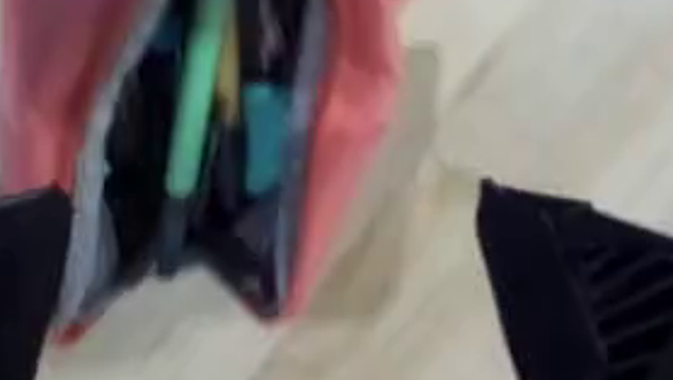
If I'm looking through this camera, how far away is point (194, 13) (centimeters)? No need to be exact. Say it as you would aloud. twenty-six centimetres
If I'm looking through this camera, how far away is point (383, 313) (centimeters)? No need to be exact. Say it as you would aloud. thirty-nine centimetres
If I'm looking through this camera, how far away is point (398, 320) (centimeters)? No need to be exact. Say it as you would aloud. thirty-nine centimetres
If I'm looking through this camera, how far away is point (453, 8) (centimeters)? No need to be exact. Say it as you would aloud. thirty-three centimetres
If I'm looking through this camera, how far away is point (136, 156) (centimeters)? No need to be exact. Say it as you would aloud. twenty-nine centimetres
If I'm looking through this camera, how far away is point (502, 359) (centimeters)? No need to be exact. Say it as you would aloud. forty-two centimetres
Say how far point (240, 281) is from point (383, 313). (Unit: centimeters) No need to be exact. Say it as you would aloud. ten centimetres
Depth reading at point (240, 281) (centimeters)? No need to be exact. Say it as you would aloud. thirty centimetres
